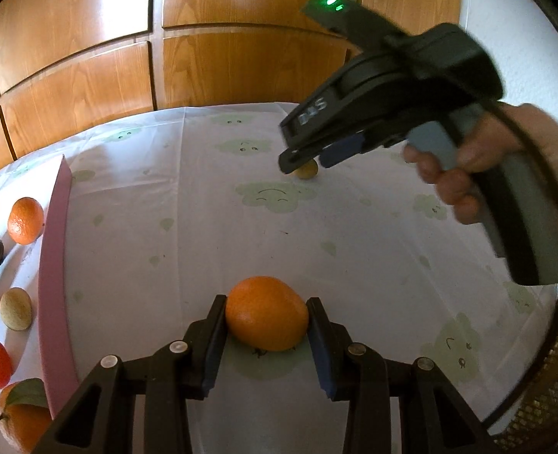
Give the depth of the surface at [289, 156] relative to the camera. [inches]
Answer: 7.2 inches
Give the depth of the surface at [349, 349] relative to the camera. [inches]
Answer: 2.8 inches
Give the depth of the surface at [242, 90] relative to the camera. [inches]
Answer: 15.5 inches
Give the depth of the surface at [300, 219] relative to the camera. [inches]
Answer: 7.1 inches
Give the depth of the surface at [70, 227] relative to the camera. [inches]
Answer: 5.5 inches
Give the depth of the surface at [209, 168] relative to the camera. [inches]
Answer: 8.6 inches
